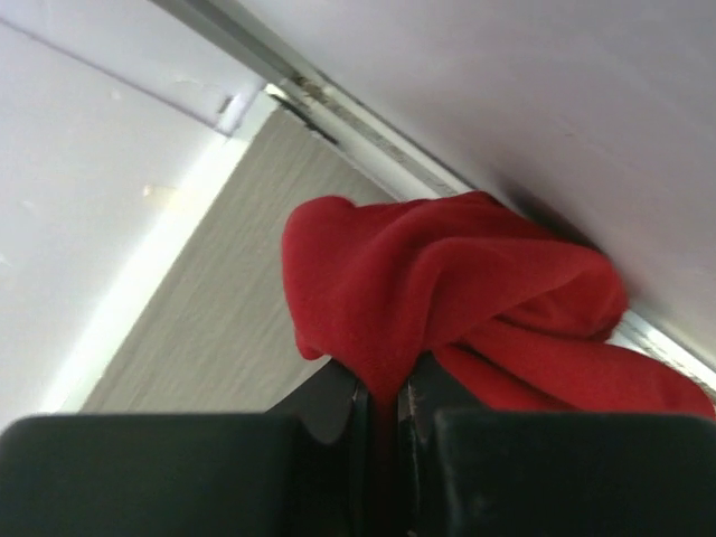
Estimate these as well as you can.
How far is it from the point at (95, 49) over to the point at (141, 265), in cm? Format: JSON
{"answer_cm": 19}
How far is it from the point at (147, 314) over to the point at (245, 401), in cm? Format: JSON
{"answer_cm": 12}
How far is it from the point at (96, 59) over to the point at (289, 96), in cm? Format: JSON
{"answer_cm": 14}
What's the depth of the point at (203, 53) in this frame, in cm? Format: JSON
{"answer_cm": 33}
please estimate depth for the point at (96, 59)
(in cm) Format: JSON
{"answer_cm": 28}
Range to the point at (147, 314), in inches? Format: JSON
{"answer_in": 17}
